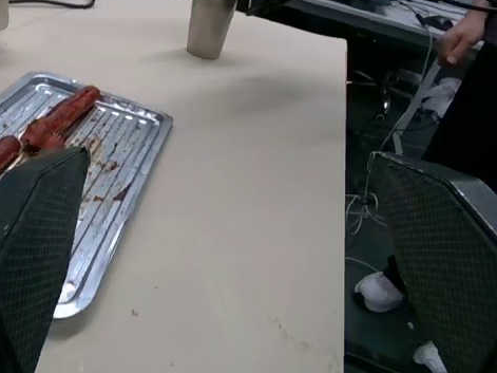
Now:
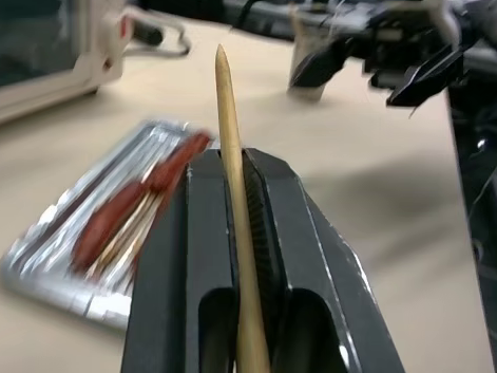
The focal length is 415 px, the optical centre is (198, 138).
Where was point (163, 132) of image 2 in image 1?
[50, 87]
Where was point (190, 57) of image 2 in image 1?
[96, 9]
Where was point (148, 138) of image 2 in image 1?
[32, 93]
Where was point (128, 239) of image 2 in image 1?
out of view
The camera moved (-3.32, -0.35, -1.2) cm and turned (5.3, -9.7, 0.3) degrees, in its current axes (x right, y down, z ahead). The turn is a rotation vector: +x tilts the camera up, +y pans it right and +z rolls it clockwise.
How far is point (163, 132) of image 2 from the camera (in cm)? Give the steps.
In image 1: (50, 87)
Lens distortion: small
With the camera's turn undone = (50, 87) rotated by (-5.3, 9.7, -0.3) degrees = (126, 128)
Parallax in x = 126 − 163 = -37 px
Pixels from centre = 126 − 198 = -72 px
Depth = (focal length × move right − pixels from centre × move ahead) / parallax = (415 × (-3.32) − (-72) × (-1.2)) / (-37) = (-1377.8 − 86.4) / (-37) = -1464.2 / (-37) = 39.6 cm
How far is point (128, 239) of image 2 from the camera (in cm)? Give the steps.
In image 1: out of view, so can't triangulate
Estimated depth ≈ 25.9 cm
